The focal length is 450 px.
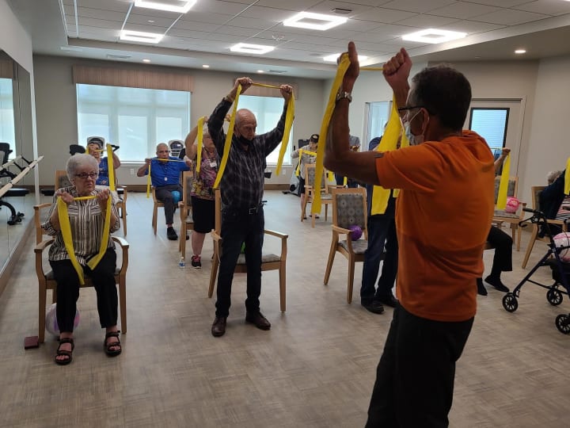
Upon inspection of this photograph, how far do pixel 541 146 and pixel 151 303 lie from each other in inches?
280

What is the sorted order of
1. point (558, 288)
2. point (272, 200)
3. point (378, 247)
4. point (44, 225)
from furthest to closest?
point (272, 200), point (558, 288), point (378, 247), point (44, 225)

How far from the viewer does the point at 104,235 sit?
289 centimetres

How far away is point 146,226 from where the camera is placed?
6.78 m

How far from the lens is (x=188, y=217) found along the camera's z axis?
207 inches

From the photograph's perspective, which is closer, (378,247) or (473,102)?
(378,247)

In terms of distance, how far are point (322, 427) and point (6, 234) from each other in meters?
3.85

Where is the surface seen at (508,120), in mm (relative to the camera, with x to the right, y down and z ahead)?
(4085, -1699, 8172)

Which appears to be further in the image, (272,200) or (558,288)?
(272,200)

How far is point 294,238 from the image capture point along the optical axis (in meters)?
6.44

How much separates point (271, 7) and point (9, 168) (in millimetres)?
3642

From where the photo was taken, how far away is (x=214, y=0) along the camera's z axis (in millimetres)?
5574

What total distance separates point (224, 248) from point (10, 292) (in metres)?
2.10

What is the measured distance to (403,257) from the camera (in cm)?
142

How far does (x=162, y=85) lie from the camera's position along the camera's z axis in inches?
432

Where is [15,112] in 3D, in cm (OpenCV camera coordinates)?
(-308, -116, 511)

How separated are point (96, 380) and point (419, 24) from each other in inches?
238

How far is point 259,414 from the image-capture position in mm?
2320

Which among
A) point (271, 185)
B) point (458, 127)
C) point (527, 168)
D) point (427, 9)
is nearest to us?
point (458, 127)

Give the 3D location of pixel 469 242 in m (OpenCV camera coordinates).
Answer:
(0.54, 0.08, 1.31)

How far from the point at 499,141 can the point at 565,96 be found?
1.40 meters

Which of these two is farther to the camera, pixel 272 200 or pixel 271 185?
pixel 271 185

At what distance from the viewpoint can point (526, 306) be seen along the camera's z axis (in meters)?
4.05
